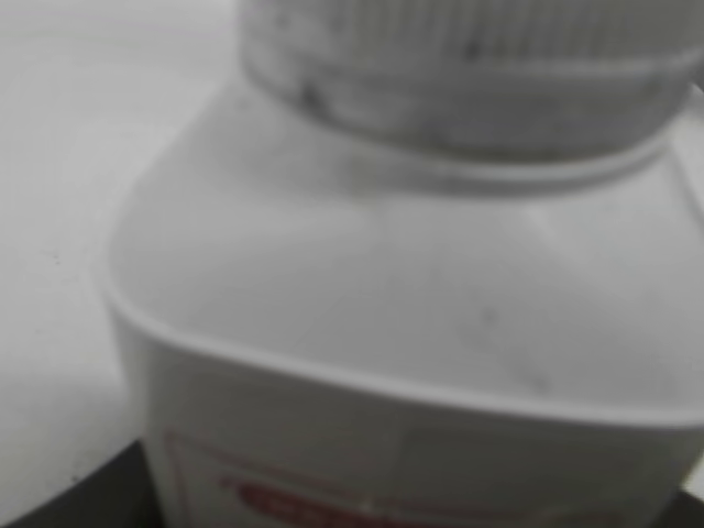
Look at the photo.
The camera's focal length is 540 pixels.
<question>How far is the spot at pixel [87, 211] from the spot at pixel [14, 419], in mm?</question>
<answer>87 mm.</answer>
<question>From the camera, how far is the spot at pixel [72, 273], in mm?</question>
<answer>185 mm.</answer>
<question>Please give distance of the spot at pixel [40, 176] from the spot at pixel [24, 447]. I need it in mm.</question>
<answer>117 mm.</answer>
<question>The spot at pixel [35, 359] vs the spot at pixel [79, 237], which is nearer the lens?</question>
<answer>The spot at pixel [35, 359].</answer>
<question>Which is the far one, the spot at pixel [14, 419] or the spot at pixel [40, 176]?</question>
<answer>The spot at pixel [40, 176].</answer>
